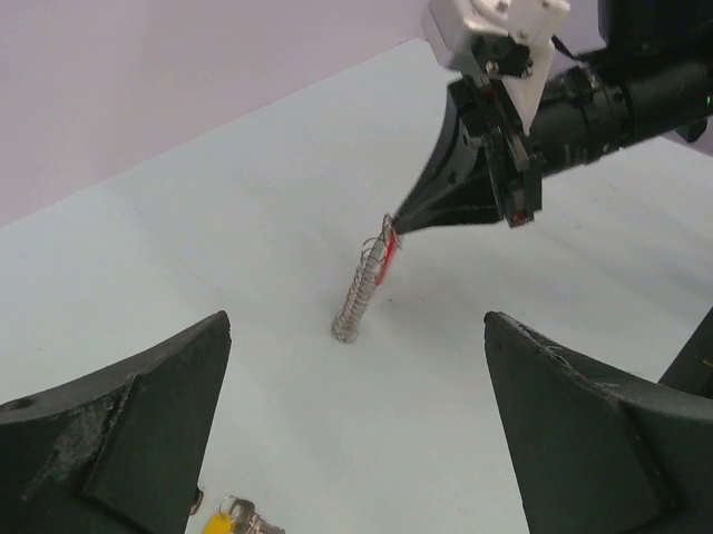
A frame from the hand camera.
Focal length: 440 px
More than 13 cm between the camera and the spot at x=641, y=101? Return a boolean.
True
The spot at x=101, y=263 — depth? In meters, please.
Roughly 0.536 m.
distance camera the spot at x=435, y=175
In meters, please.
Roughly 0.296 m.
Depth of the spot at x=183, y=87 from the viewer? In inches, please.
Roughly 25.2 in.
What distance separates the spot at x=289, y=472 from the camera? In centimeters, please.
Roughly 37.5 cm.
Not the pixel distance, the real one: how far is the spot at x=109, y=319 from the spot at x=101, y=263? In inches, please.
Roughly 3.7 in.
